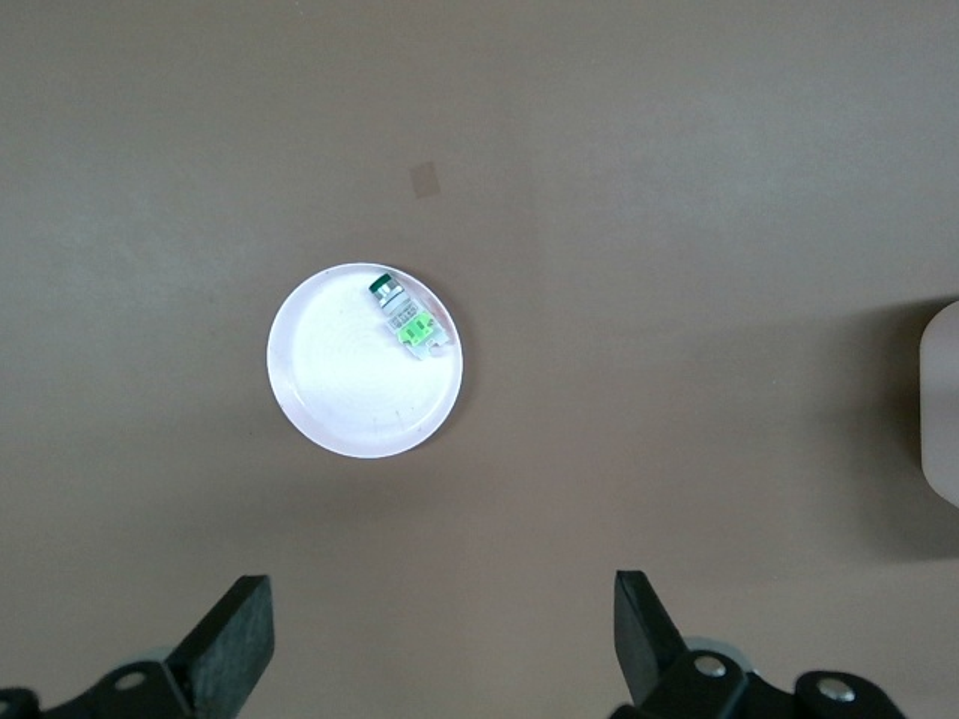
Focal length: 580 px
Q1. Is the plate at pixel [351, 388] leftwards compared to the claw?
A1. yes

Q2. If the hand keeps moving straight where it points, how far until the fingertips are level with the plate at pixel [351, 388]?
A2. I'd say 16 in.

